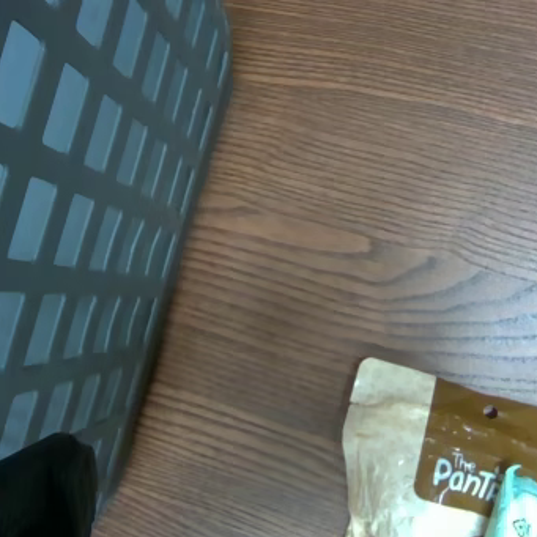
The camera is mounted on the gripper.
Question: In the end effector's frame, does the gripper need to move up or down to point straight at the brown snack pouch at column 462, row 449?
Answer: down

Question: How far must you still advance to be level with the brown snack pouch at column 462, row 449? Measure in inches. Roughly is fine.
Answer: 5

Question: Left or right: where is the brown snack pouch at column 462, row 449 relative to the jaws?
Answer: right

